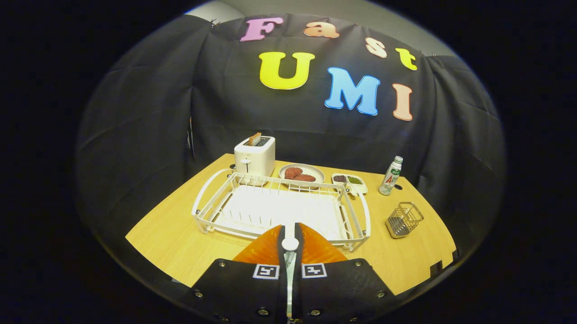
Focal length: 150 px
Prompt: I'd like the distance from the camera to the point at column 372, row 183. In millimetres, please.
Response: Estimated at 703 millimetres.

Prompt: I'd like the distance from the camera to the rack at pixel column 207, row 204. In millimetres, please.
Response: Estimated at 321 millimetres.

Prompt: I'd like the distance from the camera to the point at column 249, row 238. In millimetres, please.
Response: Estimated at 328 millimetres.

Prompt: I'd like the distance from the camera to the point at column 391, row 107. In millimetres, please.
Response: Estimated at 743 millimetres.

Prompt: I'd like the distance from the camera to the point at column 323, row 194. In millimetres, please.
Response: Estimated at 536 millimetres.

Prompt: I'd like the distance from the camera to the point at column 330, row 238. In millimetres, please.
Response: Estimated at 345 millimetres.

